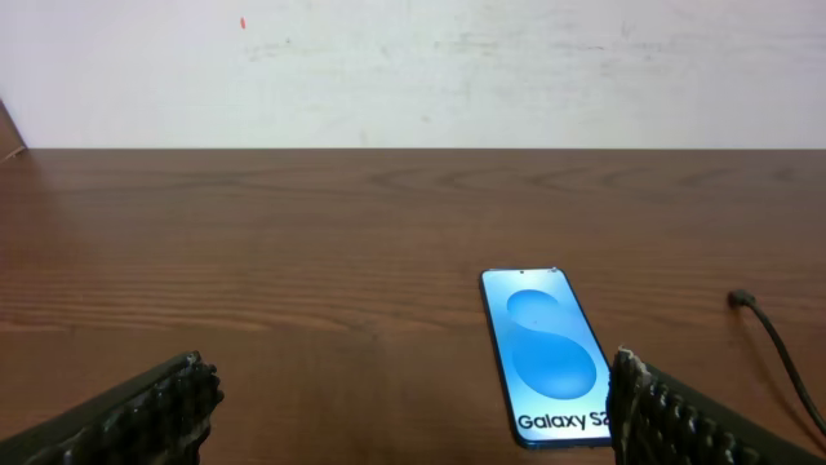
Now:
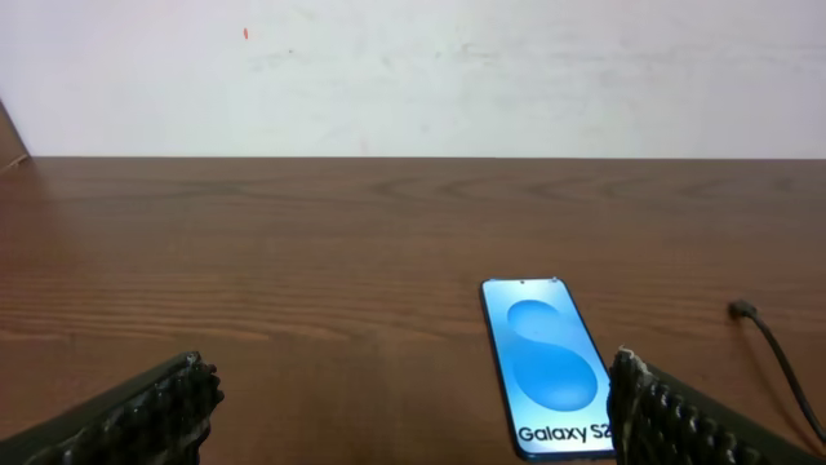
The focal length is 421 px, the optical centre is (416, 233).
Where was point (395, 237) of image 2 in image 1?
[394, 227]
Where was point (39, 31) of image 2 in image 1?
[33, 21]
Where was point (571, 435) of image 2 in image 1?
[570, 423]
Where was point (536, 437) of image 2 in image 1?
[535, 424]
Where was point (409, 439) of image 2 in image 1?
[409, 428]
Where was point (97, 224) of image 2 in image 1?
[95, 216]
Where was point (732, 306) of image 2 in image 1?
[731, 295]
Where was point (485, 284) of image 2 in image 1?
[485, 274]
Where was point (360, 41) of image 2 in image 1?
[359, 31]
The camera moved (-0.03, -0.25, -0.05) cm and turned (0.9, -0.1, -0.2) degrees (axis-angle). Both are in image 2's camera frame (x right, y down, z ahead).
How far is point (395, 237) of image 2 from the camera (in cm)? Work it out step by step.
Match in image 1: (394, 227)
Lens distortion: small
With the camera's turn undone = (394, 227) rotated by (-0.9, 0.1, 0.2) degrees = (395, 234)
Parallax in y = 234 − 237 = -3 px, too small to triangulate
Estimated depth ≈ 43.9 cm
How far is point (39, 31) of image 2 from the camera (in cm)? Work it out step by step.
Match in image 1: (33, 21)
Lens distortion: small
With the camera's turn undone = (33, 21) rotated by (-0.9, 0.1, 0.2) degrees = (38, 28)
Parallax in y = 28 − 31 = -3 px, too small to triangulate
Estimated depth ≈ 51.8 cm
